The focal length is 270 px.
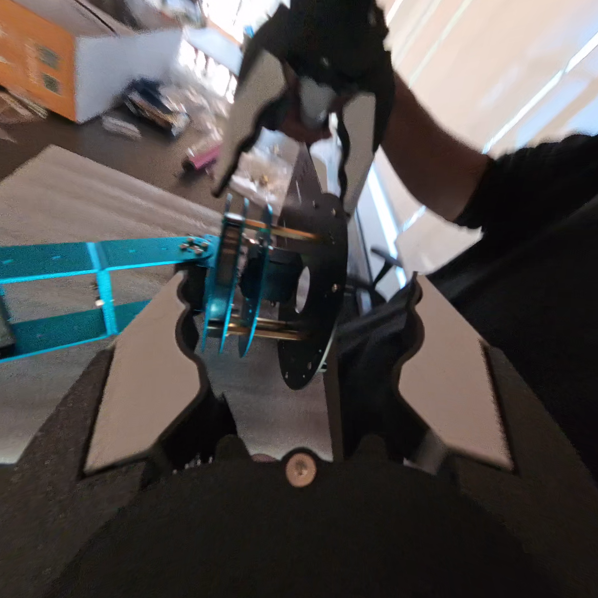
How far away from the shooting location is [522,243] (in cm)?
27.8

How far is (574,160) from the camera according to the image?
10.96 inches

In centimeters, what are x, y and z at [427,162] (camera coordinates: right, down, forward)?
(15.5, -16.6, 32.1)

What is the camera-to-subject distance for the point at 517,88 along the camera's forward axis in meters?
1.96

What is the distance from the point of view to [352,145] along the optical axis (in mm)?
197

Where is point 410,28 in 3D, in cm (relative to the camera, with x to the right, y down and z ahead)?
(180.4, -435.9, 423.5)

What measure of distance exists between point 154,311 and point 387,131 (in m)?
0.32

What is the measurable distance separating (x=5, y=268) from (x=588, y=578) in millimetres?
207

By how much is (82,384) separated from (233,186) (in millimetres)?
396

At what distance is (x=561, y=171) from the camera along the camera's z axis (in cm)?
28.4

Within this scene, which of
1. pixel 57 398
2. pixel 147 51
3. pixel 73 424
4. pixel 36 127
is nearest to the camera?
pixel 73 424

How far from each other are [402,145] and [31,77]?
40.8cm

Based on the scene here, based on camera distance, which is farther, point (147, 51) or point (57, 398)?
point (147, 51)

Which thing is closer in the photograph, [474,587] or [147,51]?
[474,587]

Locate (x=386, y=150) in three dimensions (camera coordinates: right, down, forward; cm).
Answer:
(10.9, -18.3, 32.8)

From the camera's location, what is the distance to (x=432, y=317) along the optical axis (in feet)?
0.32

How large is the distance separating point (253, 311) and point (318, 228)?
2.92 inches

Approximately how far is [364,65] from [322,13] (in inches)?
1.70

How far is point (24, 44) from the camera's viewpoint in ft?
0.89

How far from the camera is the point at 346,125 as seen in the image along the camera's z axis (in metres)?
0.19

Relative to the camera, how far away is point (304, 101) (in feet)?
0.72

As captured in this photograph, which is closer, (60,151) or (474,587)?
(474,587)

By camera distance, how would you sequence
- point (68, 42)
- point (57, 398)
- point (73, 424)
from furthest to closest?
point (68, 42)
point (57, 398)
point (73, 424)
